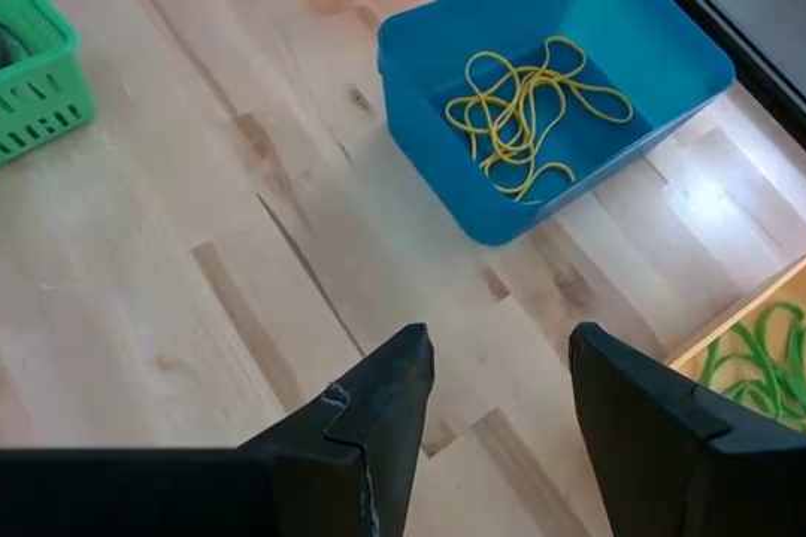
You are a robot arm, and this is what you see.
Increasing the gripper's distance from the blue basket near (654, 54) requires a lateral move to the left.
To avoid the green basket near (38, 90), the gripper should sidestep right.
